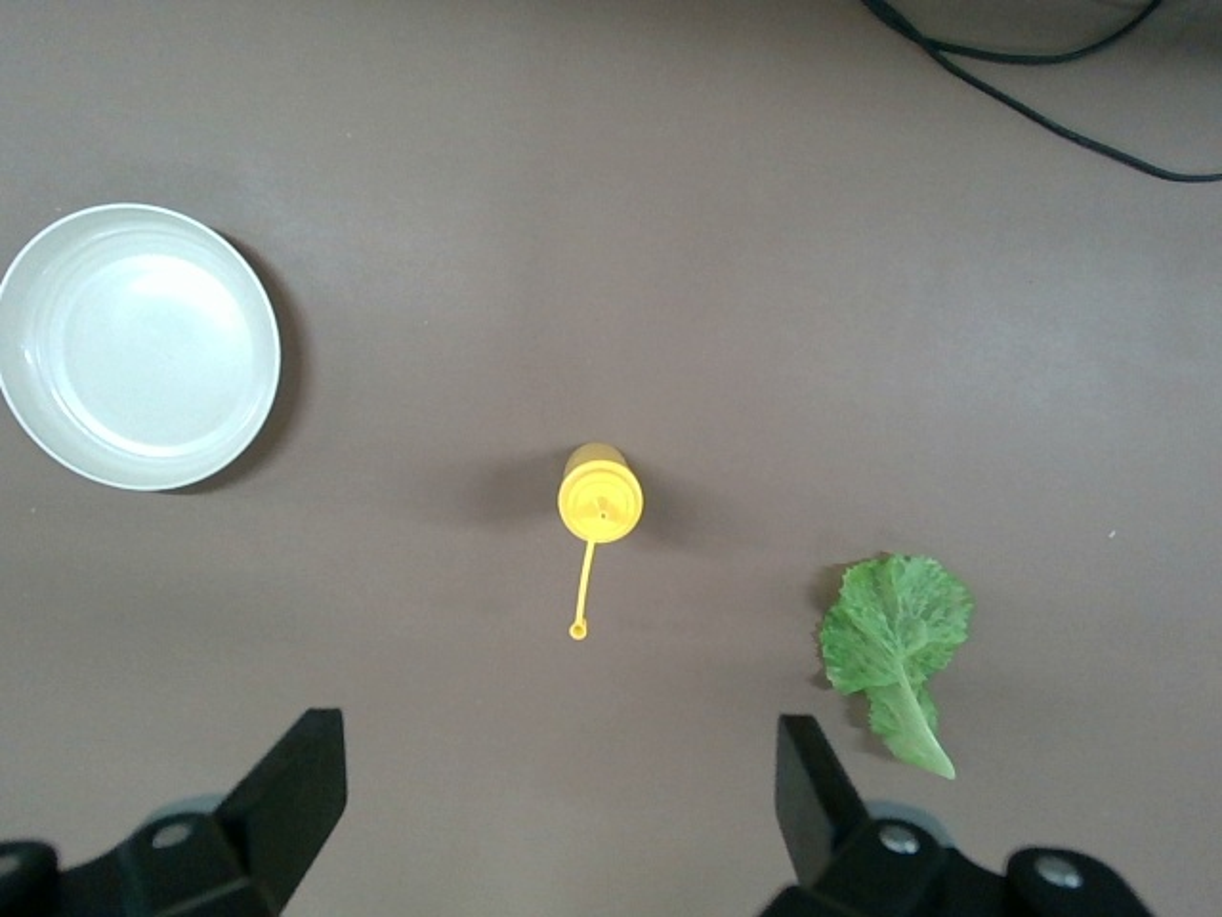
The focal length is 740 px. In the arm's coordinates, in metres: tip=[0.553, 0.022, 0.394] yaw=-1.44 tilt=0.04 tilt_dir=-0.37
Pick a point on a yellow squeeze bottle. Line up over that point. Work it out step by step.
Yellow squeeze bottle: pixel (600, 490)
Where the gripper would land: (583, 533)
Gap right in the picture ≈ 0.009 m
Gap up in the picture ≈ 0.025 m
Picture right, in the arm's axes = (cos(yaw), sin(yaw)) = (cos(-1.44), sin(-1.44)) = (0.130, -0.991)
Picture up, in the arm's axes = (-sin(yaw), cos(yaw)) = (0.991, 0.130)
Move = gap right · picture right + gap up · picture up = 0.009 · (0.130, -0.991) + 0.025 · (0.991, 0.130) = (0.026, -0.006) m
New position = tip + move = (0.553, 0.022) + (0.026, -0.006) = (0.579, 0.016) m
Length of the move = √(0.026² + (-0.006)²) = 0.027 m
Lined up before the move (within 0.02 m)? 0.027 ≥ 0.02, so no
